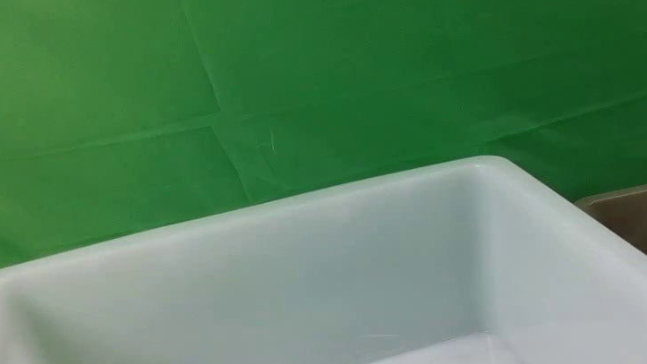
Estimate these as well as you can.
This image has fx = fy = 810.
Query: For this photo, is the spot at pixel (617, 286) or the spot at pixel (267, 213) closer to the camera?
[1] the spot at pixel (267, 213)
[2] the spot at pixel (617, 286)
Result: [2] the spot at pixel (617, 286)
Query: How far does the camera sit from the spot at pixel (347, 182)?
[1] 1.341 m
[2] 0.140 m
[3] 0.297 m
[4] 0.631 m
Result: [4] 0.631 m
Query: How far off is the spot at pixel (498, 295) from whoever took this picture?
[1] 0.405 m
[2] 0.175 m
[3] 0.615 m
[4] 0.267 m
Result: [3] 0.615 m
